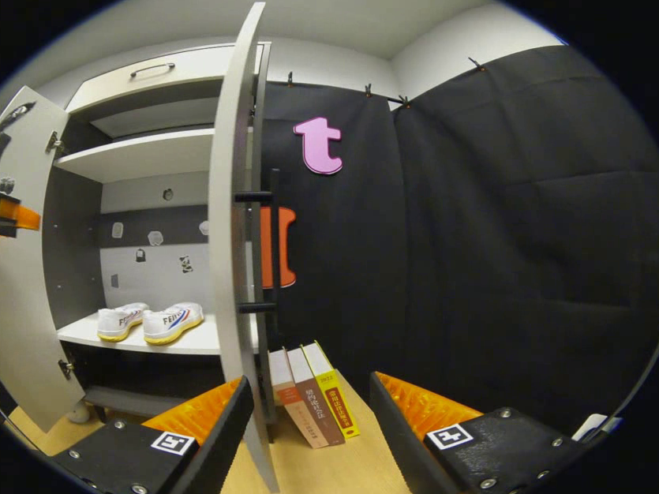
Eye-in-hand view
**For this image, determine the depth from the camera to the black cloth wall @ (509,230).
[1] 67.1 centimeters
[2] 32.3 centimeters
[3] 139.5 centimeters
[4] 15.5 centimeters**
[1] 67.1 centimeters

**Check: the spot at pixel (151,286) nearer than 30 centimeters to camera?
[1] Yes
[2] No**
[2] No

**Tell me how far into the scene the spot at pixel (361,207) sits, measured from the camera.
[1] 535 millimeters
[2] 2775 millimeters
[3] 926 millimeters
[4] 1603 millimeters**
[3] 926 millimeters

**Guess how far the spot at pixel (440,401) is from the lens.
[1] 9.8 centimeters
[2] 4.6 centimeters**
[1] 9.8 centimeters

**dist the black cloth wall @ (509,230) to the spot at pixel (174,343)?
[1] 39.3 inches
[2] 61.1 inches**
[1] 39.3 inches

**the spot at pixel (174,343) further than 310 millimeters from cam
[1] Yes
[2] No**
[1] Yes

